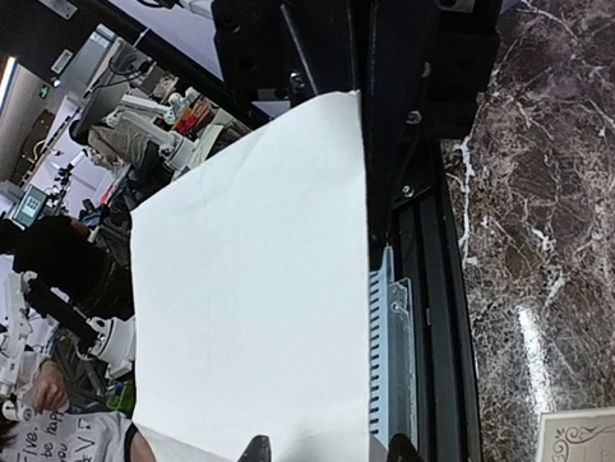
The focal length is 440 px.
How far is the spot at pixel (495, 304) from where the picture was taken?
34.0 centimetres
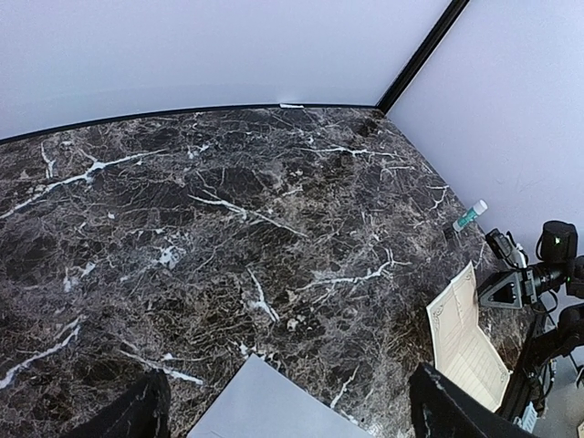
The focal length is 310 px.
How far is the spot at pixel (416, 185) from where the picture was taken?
65.6 centimetres
